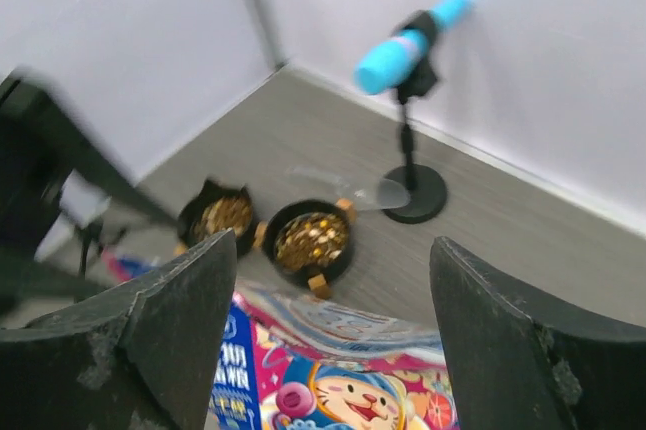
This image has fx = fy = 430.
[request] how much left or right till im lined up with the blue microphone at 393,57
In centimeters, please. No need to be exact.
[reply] 6 centimeters to the right
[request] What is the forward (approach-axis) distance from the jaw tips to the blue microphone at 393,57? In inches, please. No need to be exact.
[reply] About 12 inches
